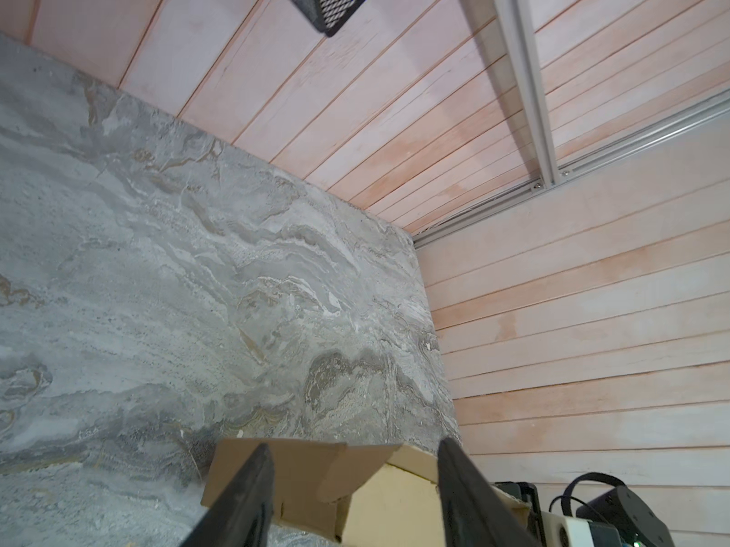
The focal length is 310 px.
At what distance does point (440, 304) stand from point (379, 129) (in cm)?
55.1

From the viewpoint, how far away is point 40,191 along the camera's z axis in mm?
257

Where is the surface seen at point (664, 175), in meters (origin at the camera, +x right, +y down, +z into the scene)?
(0.642, -0.196, 0.687)

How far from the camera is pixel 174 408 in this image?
287mm

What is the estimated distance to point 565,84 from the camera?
1.767ft

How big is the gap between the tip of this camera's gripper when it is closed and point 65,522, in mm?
267

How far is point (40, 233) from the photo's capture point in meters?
0.25

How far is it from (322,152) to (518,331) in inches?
25.25

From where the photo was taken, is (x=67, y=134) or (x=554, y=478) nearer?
(x=67, y=134)

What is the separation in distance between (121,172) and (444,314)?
80.5 centimetres

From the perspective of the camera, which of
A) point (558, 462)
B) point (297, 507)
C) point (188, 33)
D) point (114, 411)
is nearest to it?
point (297, 507)

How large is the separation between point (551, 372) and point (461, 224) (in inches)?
16.69

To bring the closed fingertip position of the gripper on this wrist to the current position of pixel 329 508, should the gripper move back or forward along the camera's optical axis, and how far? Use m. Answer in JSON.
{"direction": "forward", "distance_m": 0.091}

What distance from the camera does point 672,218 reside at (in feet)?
2.21

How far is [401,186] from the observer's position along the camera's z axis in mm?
699

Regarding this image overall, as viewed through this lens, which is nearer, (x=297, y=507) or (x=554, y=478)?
(x=297, y=507)

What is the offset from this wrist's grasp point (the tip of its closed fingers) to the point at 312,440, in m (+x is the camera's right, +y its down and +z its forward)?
(-0.068, 0.157, 0.314)

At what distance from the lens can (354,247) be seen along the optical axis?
644mm

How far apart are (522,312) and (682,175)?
408 millimetres

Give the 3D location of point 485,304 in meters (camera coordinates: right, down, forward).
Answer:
(0.332, 0.081, 0.857)

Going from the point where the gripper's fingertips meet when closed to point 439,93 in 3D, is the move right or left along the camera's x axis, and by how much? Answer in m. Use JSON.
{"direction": "right", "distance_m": 0.119}

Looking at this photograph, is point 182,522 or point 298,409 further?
point 298,409

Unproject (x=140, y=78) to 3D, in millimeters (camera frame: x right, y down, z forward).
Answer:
(-255, -207, 346)

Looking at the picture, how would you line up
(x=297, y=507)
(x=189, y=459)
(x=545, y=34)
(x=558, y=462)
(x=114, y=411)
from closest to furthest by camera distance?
(x=297, y=507) < (x=114, y=411) < (x=189, y=459) < (x=545, y=34) < (x=558, y=462)

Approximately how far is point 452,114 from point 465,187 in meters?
0.27

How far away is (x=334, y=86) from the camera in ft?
1.41

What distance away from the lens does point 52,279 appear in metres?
0.24
